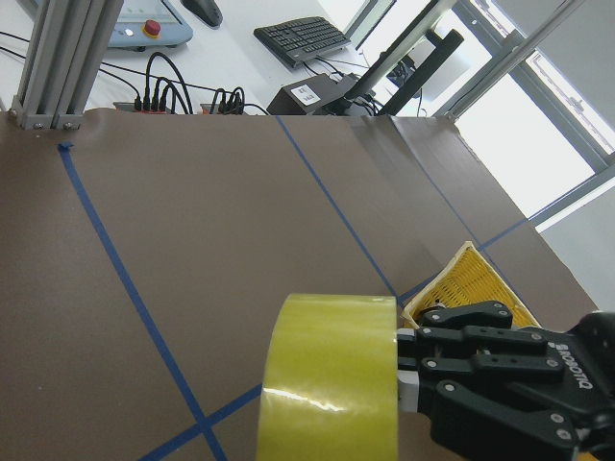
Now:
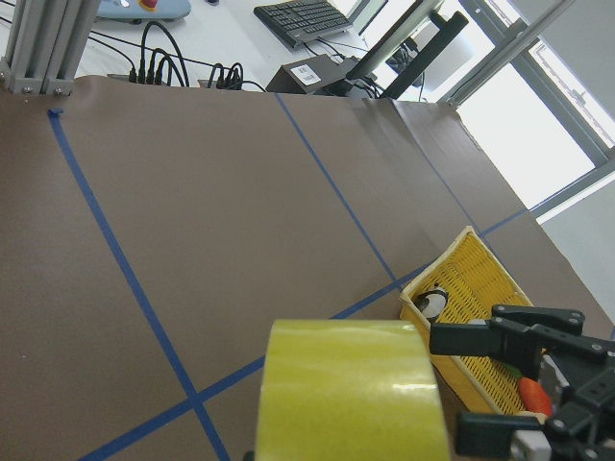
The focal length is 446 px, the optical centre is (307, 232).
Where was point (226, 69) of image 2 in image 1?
[228, 93]
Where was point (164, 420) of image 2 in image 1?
[175, 444]
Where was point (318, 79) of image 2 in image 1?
[318, 98]
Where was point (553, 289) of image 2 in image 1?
[554, 300]
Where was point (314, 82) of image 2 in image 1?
[314, 101]
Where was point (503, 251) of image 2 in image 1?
[503, 263]
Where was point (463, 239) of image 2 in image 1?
[463, 254]
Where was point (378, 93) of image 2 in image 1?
[376, 109]
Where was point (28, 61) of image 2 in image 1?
[40, 98]
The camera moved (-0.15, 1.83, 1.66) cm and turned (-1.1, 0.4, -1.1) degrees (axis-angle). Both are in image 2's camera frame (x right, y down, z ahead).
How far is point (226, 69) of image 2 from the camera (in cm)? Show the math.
In image 1: (228, 93)
Lens distortion: small
Without the rotation = (228, 93) rotated by (1.1, -0.4, 1.1) degrees = (227, 82)
Parallax in y = 82 - 69 = 13 px
Pixels from centre = 82 - 232 = -150 px
Depth = (focal length * move down - pixels from centre * move ahead) / parallax = (446 * 1.83 - (-150) * 1.66) / 13 = (816.18 - (-249)) / 13 = 1065.18 / 13 = 81.9 cm
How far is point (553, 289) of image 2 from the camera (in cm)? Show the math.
In image 1: (554, 300)
Lens distortion: small
Without the rotation = (554, 300) rotated by (1.1, -0.4, 1.1) degrees = (548, 296)
Parallax in y = 296 - 289 = 7 px, too small to triangulate
Estimated depth: about 109.5 cm
